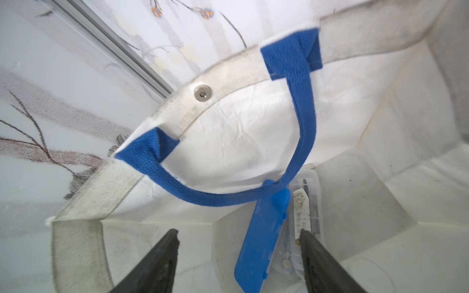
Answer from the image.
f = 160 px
Which way should the gripper move sideways to get away from the blue handle located at x=302, y=121, left or right?
left
What's the sideways direction that gets the gripper in line with the bag located at x=254, y=131?
right
robot gripper, avoid the bag located at x=254, y=131: which vertical image direction?
down
